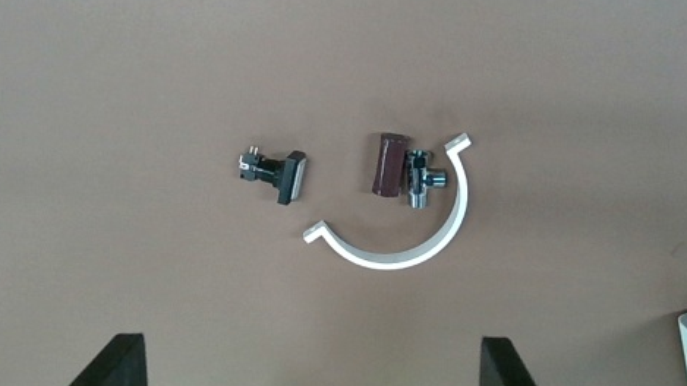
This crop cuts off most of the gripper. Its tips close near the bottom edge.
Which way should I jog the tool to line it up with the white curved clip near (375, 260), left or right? Right
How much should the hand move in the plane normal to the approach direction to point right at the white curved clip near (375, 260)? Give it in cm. 3.8 centimeters right and 8.9 centimeters down
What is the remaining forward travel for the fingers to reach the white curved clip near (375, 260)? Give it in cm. 43.1 centimeters
